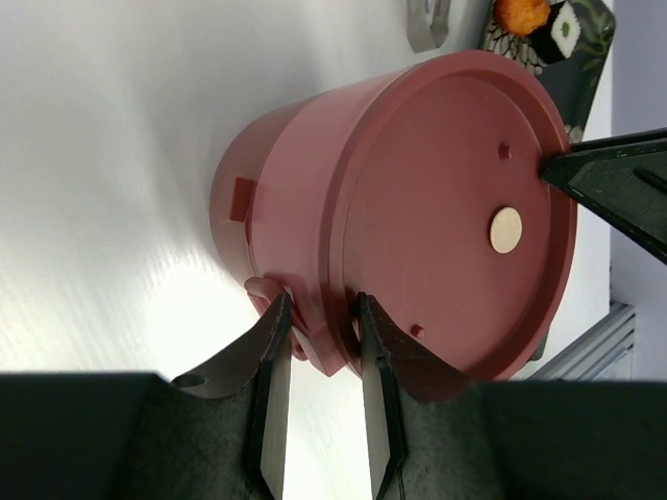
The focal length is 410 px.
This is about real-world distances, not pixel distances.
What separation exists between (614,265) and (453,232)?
24.23 inches

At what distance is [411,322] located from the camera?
163 millimetres

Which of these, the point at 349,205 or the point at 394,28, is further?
the point at 394,28

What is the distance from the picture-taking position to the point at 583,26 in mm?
422

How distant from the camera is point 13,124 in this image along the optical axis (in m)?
0.208

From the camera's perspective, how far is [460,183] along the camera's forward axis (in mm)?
163

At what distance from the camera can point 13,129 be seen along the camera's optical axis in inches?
8.21

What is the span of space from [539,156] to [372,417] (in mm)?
150

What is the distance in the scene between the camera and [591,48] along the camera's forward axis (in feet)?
1.429

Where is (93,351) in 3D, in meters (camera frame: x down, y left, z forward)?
(0.060, 0.148, 0.247)

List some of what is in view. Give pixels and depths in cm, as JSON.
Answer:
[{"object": "small lug", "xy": [313, 340], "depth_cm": 13.4}, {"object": "lunch box", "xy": [301, 177], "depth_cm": 14.6}, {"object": "flat maroon disc lid", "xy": [438, 135], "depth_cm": 15.2}]

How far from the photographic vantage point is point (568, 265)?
7.89 inches

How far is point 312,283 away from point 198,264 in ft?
0.528

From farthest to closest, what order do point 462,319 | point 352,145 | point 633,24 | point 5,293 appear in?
1. point 633,24
2. point 5,293
3. point 462,319
4. point 352,145

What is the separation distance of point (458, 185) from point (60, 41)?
21.8cm

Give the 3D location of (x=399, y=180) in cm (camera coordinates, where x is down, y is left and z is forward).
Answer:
(-2.6, -2.3, 14.6)

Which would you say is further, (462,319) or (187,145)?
(187,145)

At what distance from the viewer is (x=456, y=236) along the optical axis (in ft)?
0.551
